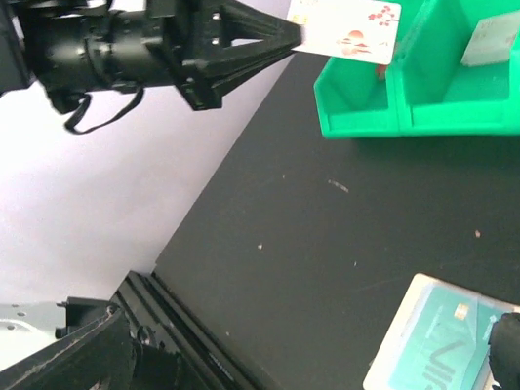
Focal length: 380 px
Operator: Seen from the camera, does reaching the white credit card at x=341, y=26 from its right put the hand between the teal card at x=439, y=372 and the white credit card at x=341, y=26?
A. yes
B. no
Robot: A. yes
Operator: Would a coin placed midway between the teal card at x=439, y=372 and the white credit card at x=341, y=26 be on the right of the white credit card at x=341, y=26 in the photo?
A. no
B. yes
Robot: B. yes
